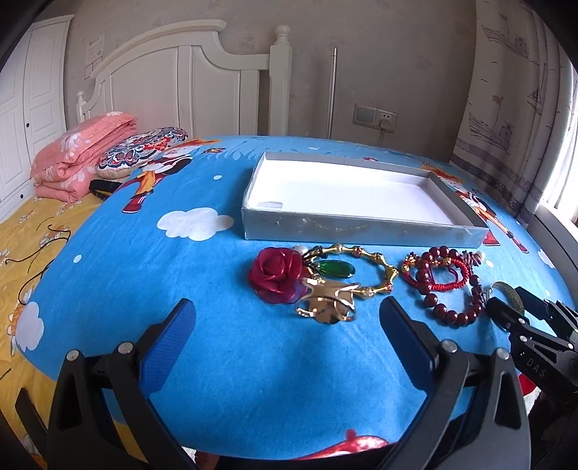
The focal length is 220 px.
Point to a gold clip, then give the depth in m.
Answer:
(327, 307), 0.143 m

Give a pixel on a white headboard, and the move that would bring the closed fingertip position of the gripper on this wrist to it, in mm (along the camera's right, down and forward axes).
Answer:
(188, 76), offset (-441, -747, 588)

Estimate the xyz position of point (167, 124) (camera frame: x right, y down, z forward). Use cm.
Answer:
(-58.6, -55.3, 86.7)

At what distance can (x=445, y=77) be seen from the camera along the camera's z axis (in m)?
0.549

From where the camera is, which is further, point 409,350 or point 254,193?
point 254,193

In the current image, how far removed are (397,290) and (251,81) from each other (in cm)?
88.7

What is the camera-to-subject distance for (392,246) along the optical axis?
0.208 m

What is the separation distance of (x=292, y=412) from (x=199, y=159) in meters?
0.407

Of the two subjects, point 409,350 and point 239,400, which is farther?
point 239,400

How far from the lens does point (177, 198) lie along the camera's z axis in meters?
0.264

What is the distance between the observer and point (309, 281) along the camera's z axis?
0.494 feet

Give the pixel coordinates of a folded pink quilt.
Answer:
(83, 156)

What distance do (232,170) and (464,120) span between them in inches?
29.13

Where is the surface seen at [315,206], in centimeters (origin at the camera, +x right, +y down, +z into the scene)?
(3.2, -3.7, 25.4)

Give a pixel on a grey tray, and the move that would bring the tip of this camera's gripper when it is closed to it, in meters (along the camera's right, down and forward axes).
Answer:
(361, 228), offset (0.066, -0.044, 0.063)

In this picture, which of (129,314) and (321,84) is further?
(321,84)

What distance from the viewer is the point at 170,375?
0.334 ft

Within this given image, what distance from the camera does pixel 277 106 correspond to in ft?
2.442

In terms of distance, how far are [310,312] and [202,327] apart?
0.074 meters

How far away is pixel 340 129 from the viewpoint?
2.651 ft

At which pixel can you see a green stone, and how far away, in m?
(336, 269), 0.174 m

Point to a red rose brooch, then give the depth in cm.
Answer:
[276,273], 14.8 cm

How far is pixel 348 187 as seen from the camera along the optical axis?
0.300 metres
